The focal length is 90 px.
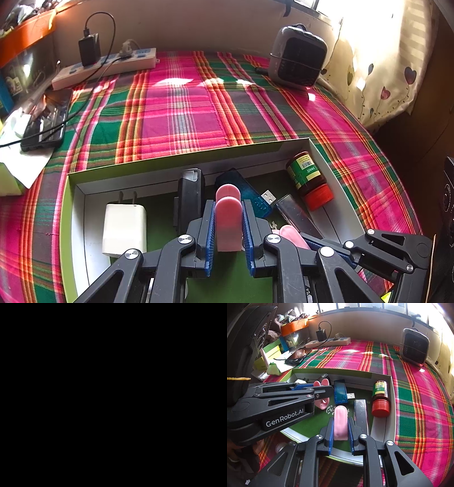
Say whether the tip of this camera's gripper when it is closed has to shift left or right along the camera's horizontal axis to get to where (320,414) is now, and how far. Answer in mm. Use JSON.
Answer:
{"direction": "left", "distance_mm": 34}

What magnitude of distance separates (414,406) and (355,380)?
0.14 m

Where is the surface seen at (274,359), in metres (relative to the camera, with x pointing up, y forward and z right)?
(0.160, 0.257, -0.267)

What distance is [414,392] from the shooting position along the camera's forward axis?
0.15 meters

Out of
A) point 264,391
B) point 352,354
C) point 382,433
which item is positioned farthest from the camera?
point 352,354

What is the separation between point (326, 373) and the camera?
0.597 feet

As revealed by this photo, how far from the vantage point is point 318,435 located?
0.08 m

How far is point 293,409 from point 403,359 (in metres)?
0.37

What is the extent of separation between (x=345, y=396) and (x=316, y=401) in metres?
0.05

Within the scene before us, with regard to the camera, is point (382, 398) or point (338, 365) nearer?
point (382, 398)

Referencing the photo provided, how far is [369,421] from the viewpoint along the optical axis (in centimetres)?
12.9

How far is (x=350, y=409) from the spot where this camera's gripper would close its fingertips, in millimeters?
29

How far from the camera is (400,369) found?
206 millimetres

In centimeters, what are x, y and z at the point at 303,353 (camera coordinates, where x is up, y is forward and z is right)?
(20.0, 33.4, -16.8)

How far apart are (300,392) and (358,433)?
0.238ft

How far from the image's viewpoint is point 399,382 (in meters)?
0.17

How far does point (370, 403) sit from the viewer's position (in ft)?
0.49

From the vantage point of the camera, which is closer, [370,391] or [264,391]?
[264,391]

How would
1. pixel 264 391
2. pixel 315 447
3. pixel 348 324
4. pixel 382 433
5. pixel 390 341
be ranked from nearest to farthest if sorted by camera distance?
1. pixel 315 447
2. pixel 264 391
3. pixel 382 433
4. pixel 390 341
5. pixel 348 324

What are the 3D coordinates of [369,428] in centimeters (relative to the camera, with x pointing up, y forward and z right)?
(-4.4, 11.8, 4.4)

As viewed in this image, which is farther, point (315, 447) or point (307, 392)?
point (307, 392)

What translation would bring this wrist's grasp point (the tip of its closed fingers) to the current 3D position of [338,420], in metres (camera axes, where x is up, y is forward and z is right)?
(0.008, -0.021, -0.002)

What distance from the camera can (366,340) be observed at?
41.7 cm

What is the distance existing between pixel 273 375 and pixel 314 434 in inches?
13.08

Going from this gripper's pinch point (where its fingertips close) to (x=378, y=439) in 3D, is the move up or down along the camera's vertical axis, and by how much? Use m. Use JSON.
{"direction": "down", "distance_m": 0.024}

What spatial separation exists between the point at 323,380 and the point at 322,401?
0.03 m

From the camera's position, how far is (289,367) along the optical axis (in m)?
0.27
